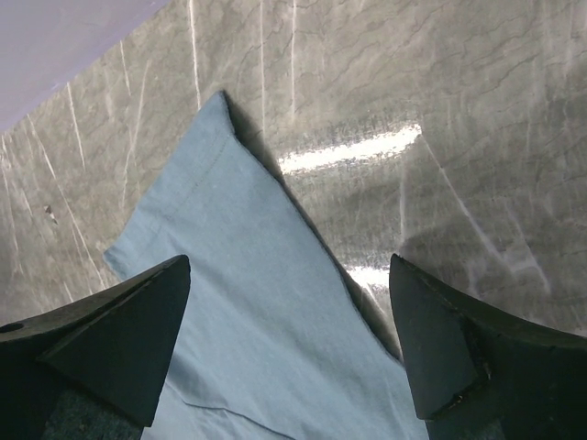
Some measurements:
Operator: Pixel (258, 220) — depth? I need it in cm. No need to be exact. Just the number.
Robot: 19
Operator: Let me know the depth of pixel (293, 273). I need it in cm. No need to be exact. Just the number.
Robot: 18
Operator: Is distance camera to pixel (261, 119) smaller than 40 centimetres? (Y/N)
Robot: Y
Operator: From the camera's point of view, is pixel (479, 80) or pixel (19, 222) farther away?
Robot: pixel (19, 222)
